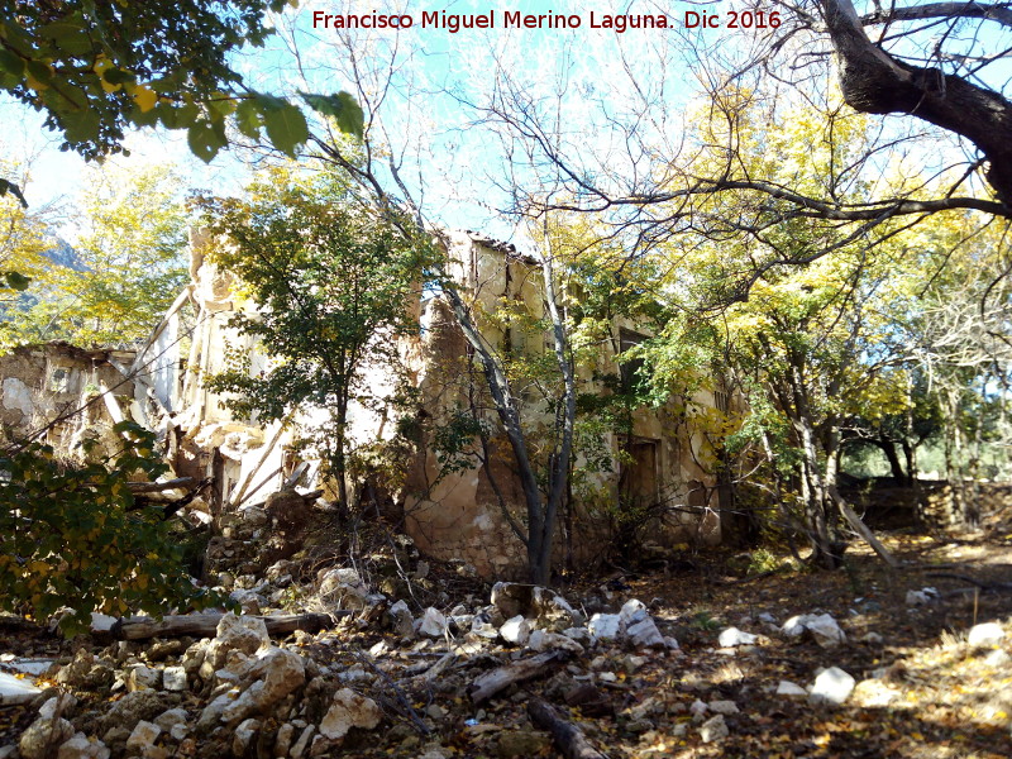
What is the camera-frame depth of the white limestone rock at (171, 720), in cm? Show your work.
Edge pixels: (156, 724), (187, 712)
Real size across the line of sight: about 19.4 cm
Apparent size = sqrt((187 - 156)^2 + (724 - 712)^2) = 33 px
Focal length: about 710 px
Distance from the camera = focal length * real size / apparent size = 710 * 19.4 / 33 = 417.4 cm
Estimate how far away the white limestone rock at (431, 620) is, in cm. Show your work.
Edge pixels: (432, 606), (432, 638)
Real size across the line of sight: about 29.5 cm
Apparent size = 638 - 606 = 32 px
Distance from the camera = focal length * real size / apparent size = 710 * 29.5 / 32 = 654.5 cm
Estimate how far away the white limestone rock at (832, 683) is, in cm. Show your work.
Edge pixels: (810, 686), (855, 686)
Real size across the line of sight: about 25.4 cm
Apparent size = 855 - 810 = 45 px
Distance from the camera = focal length * real size / apparent size = 710 * 25.4 / 45 = 400.8 cm
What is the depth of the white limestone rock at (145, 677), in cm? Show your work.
Edge pixels: (127, 677), (160, 677)
Real size across the line of sight: about 21.3 cm
Apparent size = 160 - 127 = 33 px
Distance from the camera = focal length * real size / apparent size = 710 * 21.3 / 33 = 458.3 cm
